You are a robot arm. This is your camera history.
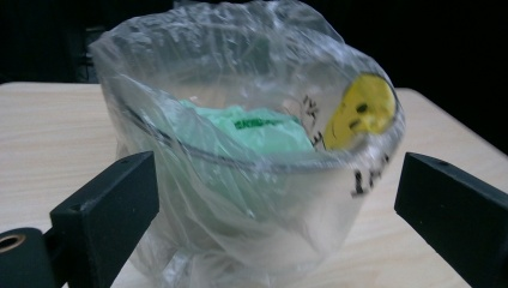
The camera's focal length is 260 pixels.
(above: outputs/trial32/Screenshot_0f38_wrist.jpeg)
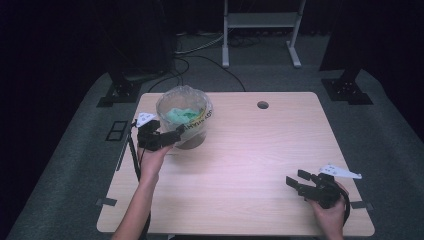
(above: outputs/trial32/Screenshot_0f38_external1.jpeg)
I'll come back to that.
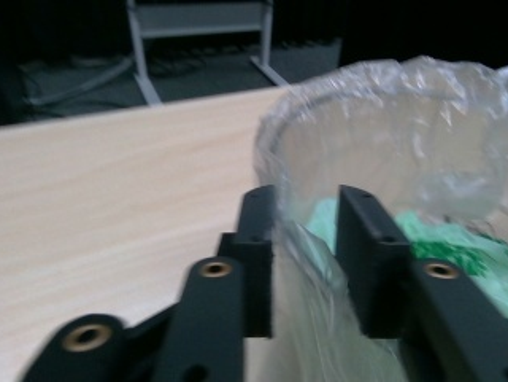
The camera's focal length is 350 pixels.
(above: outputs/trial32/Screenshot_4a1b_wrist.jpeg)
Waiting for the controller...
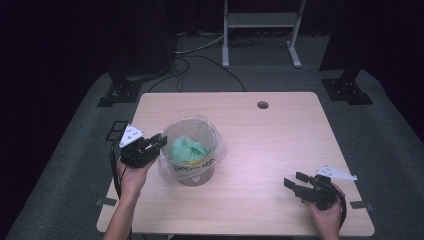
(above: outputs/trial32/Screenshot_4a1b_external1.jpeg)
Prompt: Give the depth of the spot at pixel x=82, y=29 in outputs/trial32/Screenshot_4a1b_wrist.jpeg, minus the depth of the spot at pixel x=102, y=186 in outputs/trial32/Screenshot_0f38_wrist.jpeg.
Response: 193.7 centimetres

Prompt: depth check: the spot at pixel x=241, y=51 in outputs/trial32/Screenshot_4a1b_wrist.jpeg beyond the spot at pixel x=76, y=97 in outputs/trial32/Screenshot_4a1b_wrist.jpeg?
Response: Yep

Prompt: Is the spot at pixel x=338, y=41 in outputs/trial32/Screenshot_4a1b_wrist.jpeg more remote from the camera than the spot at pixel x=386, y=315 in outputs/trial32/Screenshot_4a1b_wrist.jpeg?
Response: Yep

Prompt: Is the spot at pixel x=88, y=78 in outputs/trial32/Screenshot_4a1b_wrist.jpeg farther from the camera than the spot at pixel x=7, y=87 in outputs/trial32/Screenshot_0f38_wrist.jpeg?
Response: Yep

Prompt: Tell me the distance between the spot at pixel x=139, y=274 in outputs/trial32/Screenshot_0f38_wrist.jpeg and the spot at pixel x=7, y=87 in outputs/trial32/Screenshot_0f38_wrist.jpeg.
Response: About 32.3 centimetres

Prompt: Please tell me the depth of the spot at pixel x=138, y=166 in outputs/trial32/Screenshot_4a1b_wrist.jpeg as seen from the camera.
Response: About 38.1 centimetres

